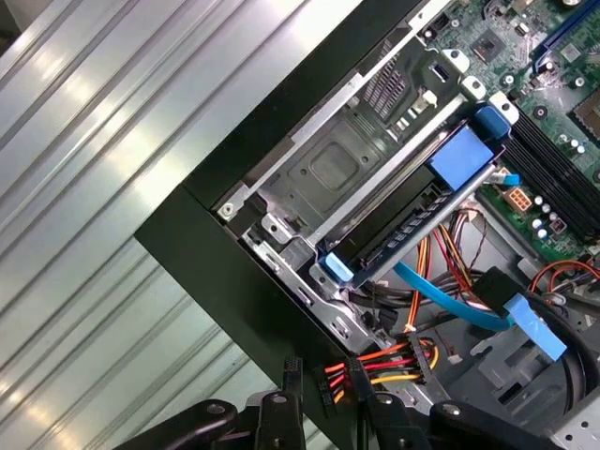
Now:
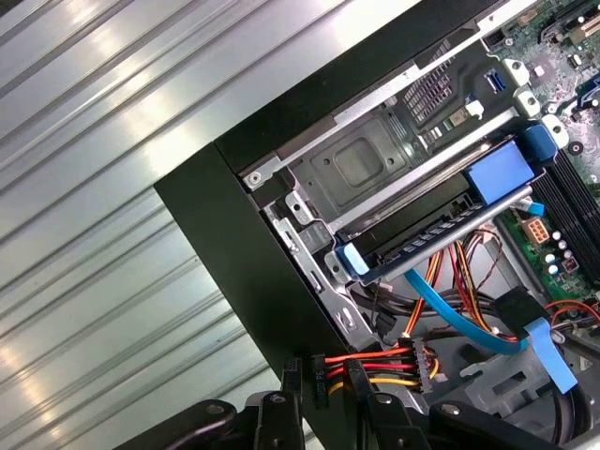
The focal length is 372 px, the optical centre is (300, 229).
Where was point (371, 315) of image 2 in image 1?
[373, 313]
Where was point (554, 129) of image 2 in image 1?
[503, 107]
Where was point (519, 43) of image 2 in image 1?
[465, 22]
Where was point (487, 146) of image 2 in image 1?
[445, 134]
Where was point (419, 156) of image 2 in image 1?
[391, 148]
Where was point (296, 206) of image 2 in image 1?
[273, 227]
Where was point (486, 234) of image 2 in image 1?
[470, 212]
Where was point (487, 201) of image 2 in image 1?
[453, 187]
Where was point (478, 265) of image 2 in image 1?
[468, 243]
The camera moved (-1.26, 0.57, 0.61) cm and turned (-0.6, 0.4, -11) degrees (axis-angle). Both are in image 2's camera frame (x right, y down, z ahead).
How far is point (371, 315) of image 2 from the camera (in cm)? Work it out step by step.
In image 1: (373, 313)
Lens distortion: small
With the camera's turn undone = (373, 313) rotated by (0.6, -0.4, 11) degrees = (353, 321)
Disparity in x = 353 - 371 = -18 px
Pixels from centre = 353 - 300 = 53 px
Depth = (focal length * move right - pixels from centre * move ahead) / disparity = (372 * (-1.26) - 53 * 0.61) / (-18) = (-468.72 - 32.33) / (-18) = -501.05 / (-18) = 27.8 cm
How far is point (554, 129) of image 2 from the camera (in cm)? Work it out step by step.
In image 1: (503, 107)
Lens distortion: small
With the camera's turn undone = (503, 107) rotated by (0.6, -0.4, 11) degrees = (520, 144)
Disparity in x = 520 - 554 = -34 px
Pixels from centre = 520 - 300 = 220 px
Depth = (focal length * move right - pixels from centre * move ahead) / disparity = (372 * (-1.26) - 220 * 0.61) / (-34) = (-468.72 - 134.2) / (-34) = -602.92 / (-34) = 17.7 cm
